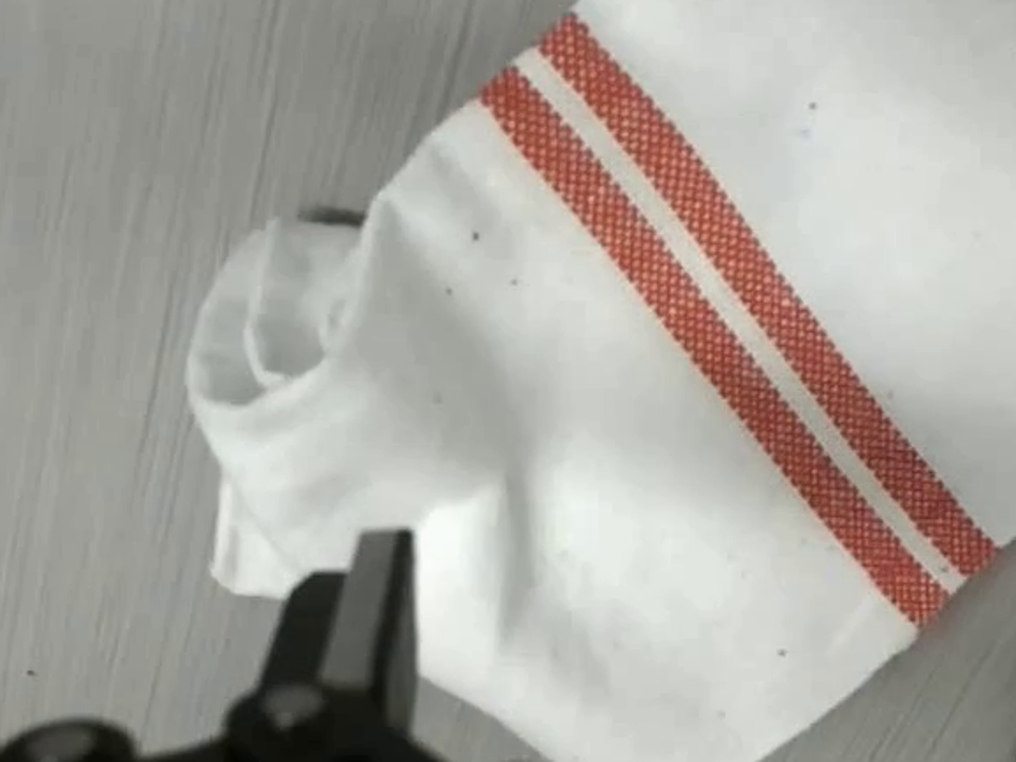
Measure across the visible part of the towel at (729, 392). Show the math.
True span ≈ 14.0 cm
Edge pixels: (500, 74), (909, 643)
Apparent span = sqrt((909 - 500)^2 + (643 - 74)^2) = 701 px
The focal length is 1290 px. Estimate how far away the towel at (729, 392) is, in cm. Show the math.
Depth = focal length * true span / apparent span = 1290 * 14.0 / 701 = 25.8 cm
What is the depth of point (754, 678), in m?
0.265
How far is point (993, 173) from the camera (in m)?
0.241
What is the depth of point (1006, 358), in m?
0.253
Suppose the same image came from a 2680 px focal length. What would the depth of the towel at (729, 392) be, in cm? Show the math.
Depth = focal length * true span / apparent span = 2680 * 14.0 / 701 = 53.5 cm
